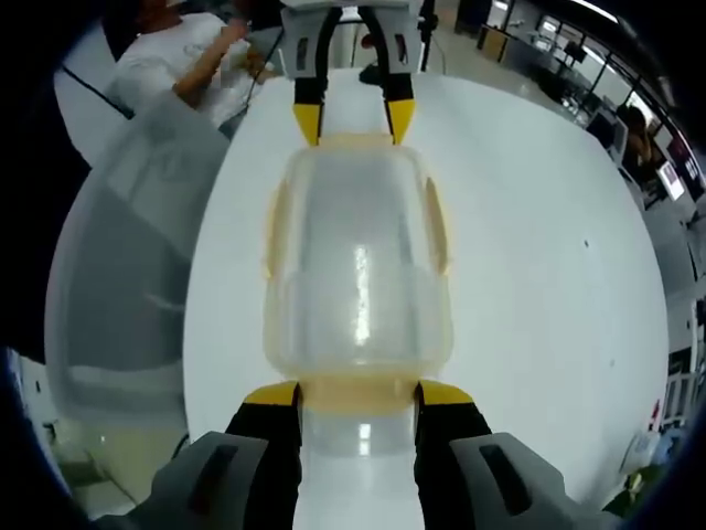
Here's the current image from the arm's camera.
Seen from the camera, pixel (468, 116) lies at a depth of 0.34 meters.
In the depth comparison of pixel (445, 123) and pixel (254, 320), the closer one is pixel (254, 320).
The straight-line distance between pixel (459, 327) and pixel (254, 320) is 0.20 meters.
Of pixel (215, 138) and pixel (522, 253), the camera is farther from pixel (215, 138).
